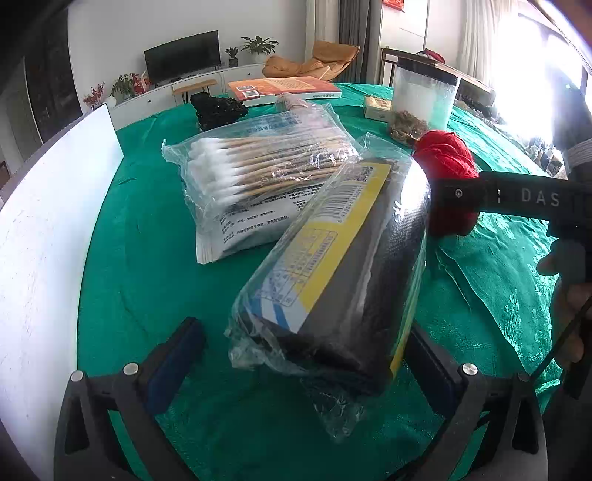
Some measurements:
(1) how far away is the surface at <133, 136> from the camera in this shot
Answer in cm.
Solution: 31 centimetres or so.
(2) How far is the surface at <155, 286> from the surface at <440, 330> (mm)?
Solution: That's roughly 176 millimetres.
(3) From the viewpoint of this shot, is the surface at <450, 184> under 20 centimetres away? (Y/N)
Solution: Y
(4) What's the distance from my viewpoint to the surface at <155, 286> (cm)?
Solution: It's roughly 12 centimetres from the lens.
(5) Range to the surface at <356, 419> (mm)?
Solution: 82 millimetres or so.
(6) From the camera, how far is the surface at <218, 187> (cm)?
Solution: 12 centimetres or so.
